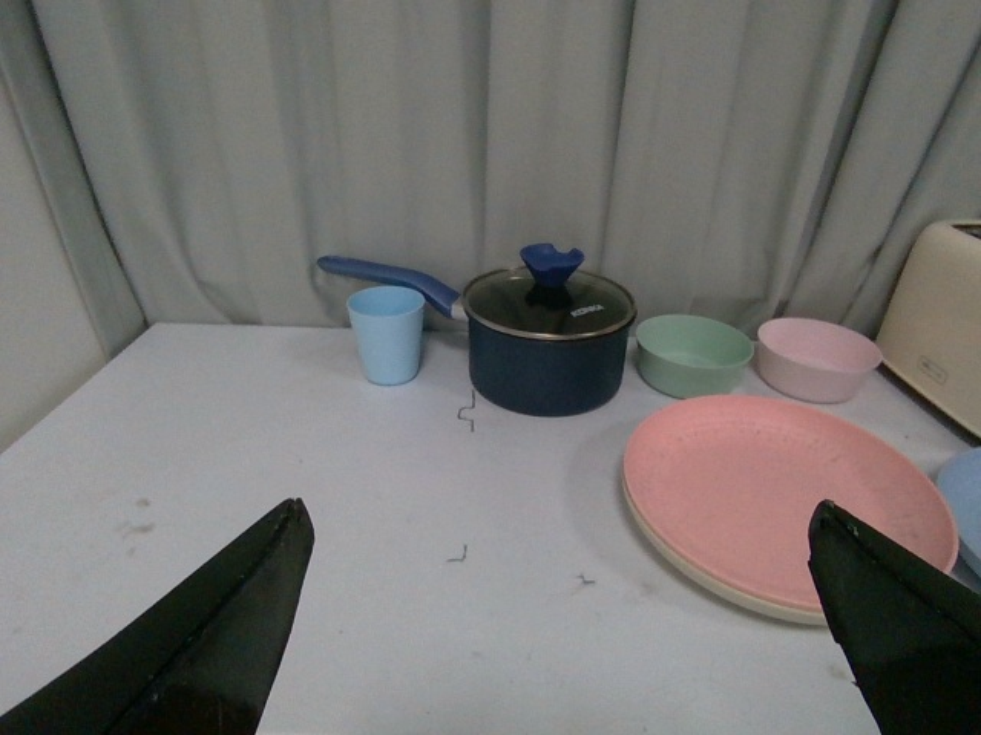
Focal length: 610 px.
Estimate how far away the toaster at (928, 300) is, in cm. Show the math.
Real size ≈ 17.7 cm
Edges: (928, 225), (928, 400)
Size in the image = 400 - 225 = 175 px
Distance = focal length · real size / size in the image = 610 · 17.7 / 175 = 61.7 cm
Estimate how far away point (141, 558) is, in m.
0.428
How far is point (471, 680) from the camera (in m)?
0.352
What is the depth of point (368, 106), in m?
0.573
